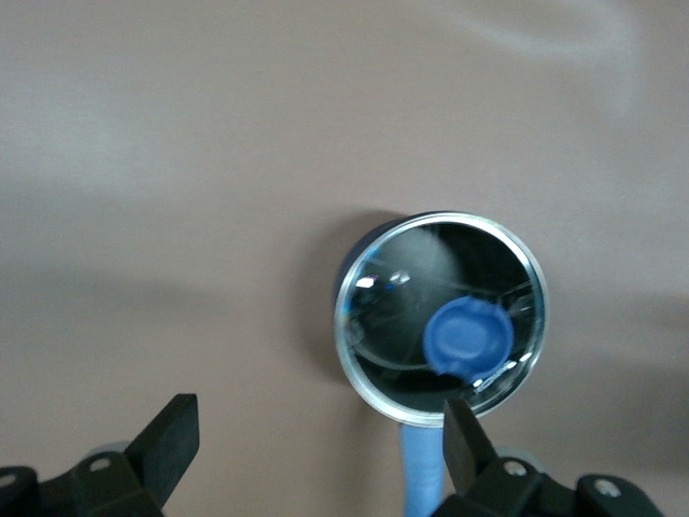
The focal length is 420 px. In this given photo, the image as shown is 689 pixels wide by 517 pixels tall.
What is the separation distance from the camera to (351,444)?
0.420 metres

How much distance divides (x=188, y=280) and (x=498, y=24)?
378mm

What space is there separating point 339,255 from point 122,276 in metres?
0.200

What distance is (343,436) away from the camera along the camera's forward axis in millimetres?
419

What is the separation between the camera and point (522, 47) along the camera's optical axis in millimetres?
396

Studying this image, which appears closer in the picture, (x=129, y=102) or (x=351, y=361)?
(x=351, y=361)

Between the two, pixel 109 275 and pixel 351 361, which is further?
pixel 109 275

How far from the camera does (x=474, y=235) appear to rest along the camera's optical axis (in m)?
0.365

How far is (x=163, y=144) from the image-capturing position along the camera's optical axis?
0.371m

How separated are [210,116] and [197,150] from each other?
0.032 metres

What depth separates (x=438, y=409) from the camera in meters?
0.350

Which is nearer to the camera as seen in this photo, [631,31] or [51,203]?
[51,203]

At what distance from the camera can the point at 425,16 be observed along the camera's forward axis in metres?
0.384

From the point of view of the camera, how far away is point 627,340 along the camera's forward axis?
0.441 meters

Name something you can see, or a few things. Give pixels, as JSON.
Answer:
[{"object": "pot", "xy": [371, 323]}]

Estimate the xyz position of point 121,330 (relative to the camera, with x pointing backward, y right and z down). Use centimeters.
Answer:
(-38.4, -21.0, 6.2)

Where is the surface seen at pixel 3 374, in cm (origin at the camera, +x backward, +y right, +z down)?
(-37.7, -31.3, 10.1)

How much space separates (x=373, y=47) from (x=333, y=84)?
50 millimetres
